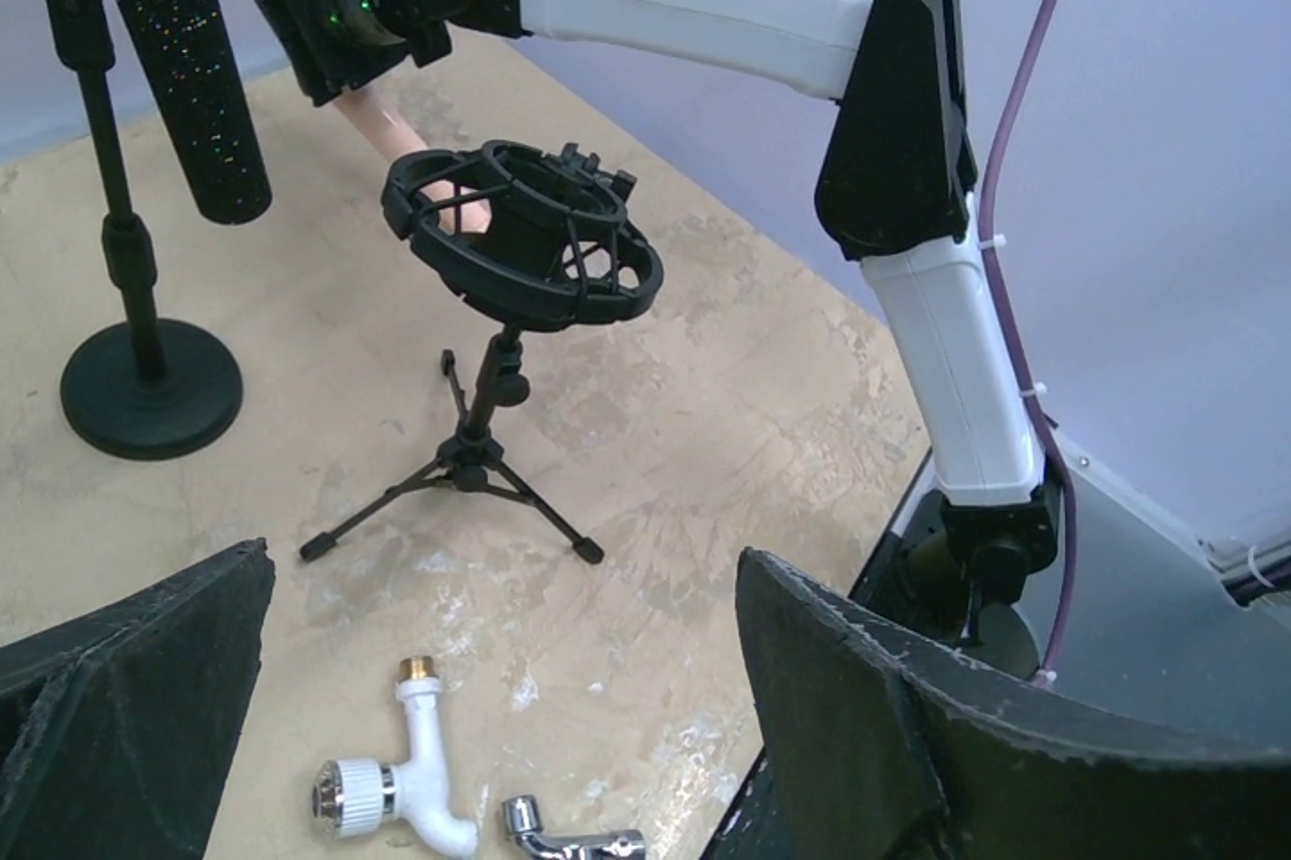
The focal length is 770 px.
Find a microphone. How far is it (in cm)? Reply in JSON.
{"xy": [214, 126], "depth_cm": 35.2}
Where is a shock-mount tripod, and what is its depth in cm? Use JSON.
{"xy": [515, 273], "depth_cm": 21.7}
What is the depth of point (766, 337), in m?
0.734
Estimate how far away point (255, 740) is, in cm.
42.1
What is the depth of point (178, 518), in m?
0.476
